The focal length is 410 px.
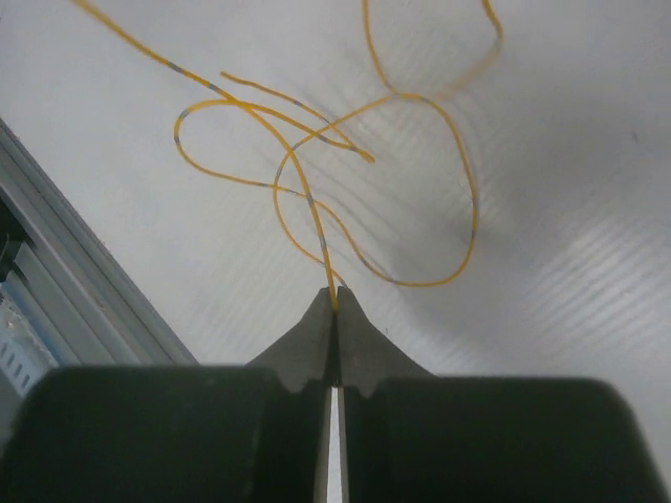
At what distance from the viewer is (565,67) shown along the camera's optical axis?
0.147 m

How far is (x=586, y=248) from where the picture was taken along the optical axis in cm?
15.2

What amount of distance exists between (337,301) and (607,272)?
4.02 inches

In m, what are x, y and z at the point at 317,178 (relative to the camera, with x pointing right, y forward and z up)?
(-0.009, 0.193, 0.037)

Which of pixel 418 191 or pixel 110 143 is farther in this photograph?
pixel 110 143

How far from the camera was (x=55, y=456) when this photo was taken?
1.19 inches

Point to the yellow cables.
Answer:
[419,189]

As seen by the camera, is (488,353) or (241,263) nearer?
(488,353)

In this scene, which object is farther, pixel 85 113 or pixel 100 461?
pixel 85 113

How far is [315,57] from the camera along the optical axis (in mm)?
185

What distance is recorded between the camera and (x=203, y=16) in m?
0.207

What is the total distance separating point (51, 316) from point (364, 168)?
0.258 metres

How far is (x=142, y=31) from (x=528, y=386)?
26.5 centimetres

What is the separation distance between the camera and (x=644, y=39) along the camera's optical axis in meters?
0.137

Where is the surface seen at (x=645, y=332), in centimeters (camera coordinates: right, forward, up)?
(11.3, 14.8, -2.8)

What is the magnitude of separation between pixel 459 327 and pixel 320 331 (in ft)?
0.306

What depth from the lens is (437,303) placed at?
6.98 inches

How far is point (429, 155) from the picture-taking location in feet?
0.560
